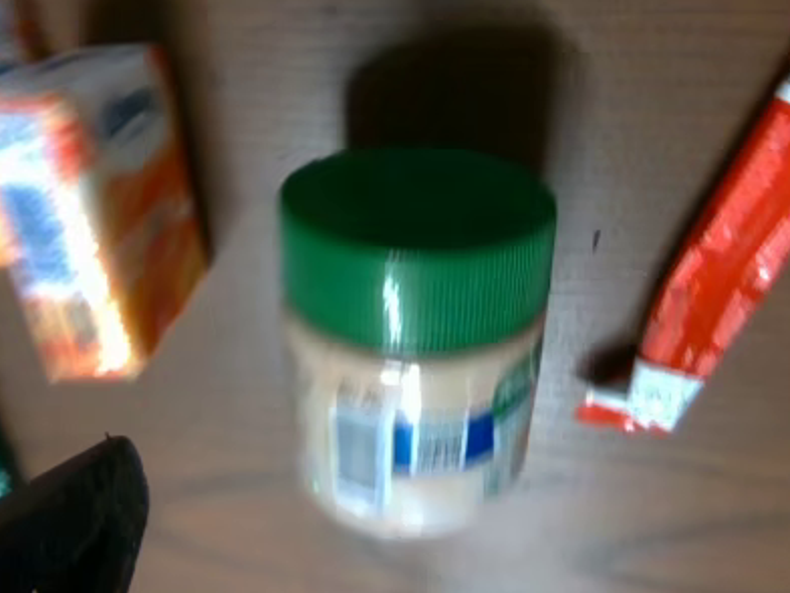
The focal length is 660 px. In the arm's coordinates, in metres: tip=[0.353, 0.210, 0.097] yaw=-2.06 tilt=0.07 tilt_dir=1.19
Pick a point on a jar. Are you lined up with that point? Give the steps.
Jar: at (418, 224)
Where the gripper would land: (476, 325)
Error right in the image ≈ -0.013 m
Error up in the image ≈ 0.017 m
Image right, in the arm's axes = (cos(yaw), sin(yaw)) = (cos(-2.06), sin(-2.06)) = (-0.470, -0.883)
Image up, in the arm's axes = (-sin(yaw), cos(yaw)) = (0.883, -0.470)
Move = error right * image right + error up * image up = -0.013 * (-0.470, -0.883) + 0.017 * (0.883, -0.470) = (0.021, 0.003) m
New position = tip + move = (0.353, 0.210) + (0.021, 0.003) = (0.374, 0.213) m
Length of the move = sqrt(0.021^2 + 0.003^2) = 0.021 m
Lined up (within 0.02 m)? 0.021 >= 0.02, so no
